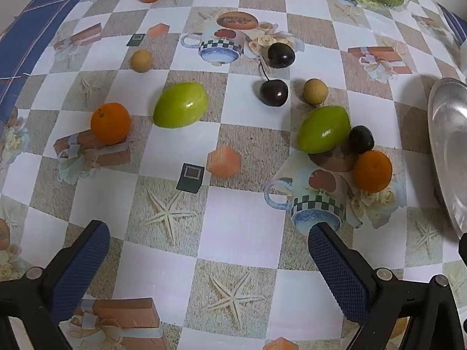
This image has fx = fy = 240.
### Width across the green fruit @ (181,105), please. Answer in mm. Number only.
48

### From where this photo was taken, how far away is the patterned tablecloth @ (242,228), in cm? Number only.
18.6

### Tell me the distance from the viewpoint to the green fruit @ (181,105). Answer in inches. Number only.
7.8

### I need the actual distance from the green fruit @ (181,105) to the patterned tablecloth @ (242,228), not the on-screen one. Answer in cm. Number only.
11.5

